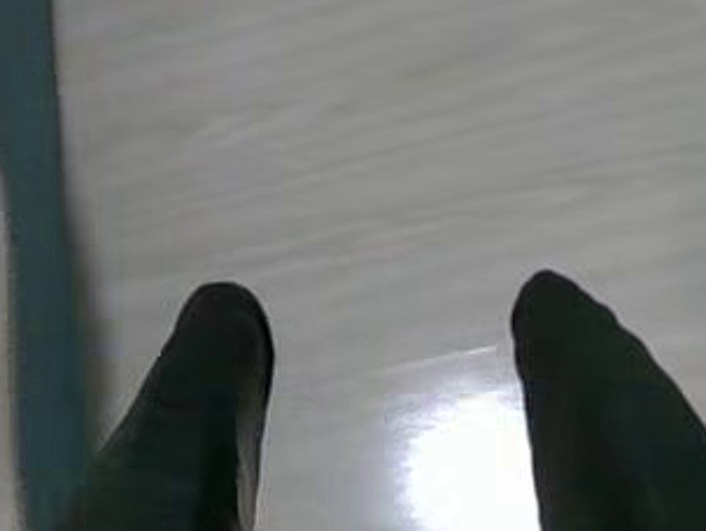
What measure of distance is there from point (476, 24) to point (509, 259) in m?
0.217

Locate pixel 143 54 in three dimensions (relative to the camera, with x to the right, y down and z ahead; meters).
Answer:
(-0.193, -0.194, 0.859)

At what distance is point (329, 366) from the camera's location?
736mm

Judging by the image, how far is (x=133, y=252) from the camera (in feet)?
2.622

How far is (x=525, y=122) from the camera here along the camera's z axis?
2.595ft

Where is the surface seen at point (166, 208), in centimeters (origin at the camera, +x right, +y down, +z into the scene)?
(-16.0, -4.9, 80.7)

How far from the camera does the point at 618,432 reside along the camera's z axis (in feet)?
0.254

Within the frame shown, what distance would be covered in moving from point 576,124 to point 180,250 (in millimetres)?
345

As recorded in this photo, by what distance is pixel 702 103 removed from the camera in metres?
0.785

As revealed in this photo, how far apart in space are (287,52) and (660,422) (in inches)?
31.12

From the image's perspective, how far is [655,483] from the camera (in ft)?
0.248

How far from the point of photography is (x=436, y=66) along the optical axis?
2.670 ft

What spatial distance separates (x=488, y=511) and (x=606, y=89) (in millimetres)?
361

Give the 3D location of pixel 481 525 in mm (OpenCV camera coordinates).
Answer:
(86, 175, 657)

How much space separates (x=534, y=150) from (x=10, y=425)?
460 mm

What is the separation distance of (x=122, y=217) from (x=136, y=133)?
0.079 metres

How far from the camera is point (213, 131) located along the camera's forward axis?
82.3 cm

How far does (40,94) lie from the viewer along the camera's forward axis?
2.548 feet
